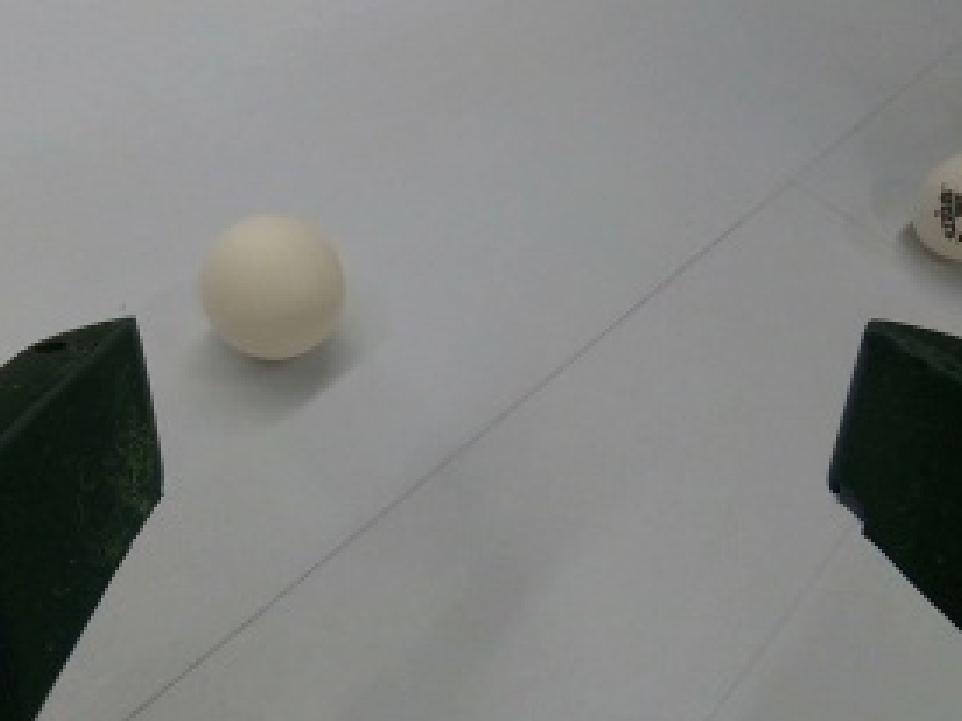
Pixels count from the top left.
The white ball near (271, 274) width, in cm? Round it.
It measures about 4 centimetres.
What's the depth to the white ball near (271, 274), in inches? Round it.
Looks like 8 inches.
